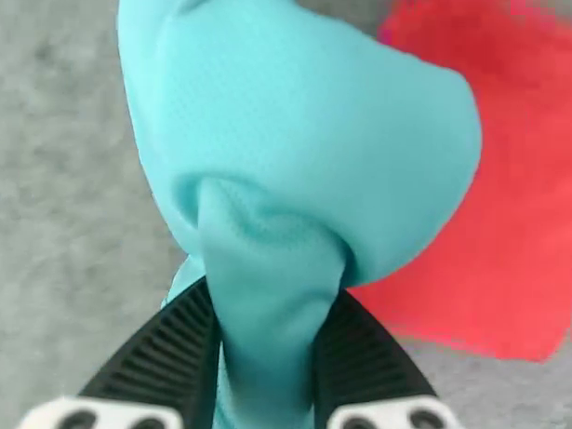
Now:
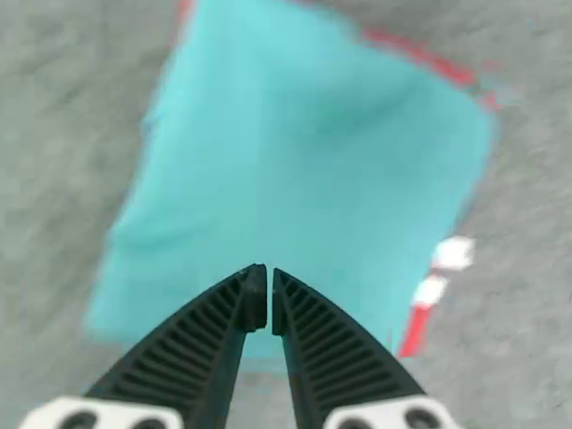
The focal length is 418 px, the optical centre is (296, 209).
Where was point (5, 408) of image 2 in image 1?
hidden
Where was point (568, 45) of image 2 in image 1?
out of view
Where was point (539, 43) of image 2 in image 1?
out of view
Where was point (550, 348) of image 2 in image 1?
out of view
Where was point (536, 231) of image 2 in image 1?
out of view
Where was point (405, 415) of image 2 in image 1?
on the gripper
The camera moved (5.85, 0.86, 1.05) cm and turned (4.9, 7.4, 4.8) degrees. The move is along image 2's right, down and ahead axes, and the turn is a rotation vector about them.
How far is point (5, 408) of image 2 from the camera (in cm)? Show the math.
Match in image 1: hidden, so can't triangulate
Estimated depth ≈ 20.9 cm
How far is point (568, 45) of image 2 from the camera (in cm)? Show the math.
Match in image 1: out of view, so can't triangulate
Estimated depth ≈ 25.6 cm
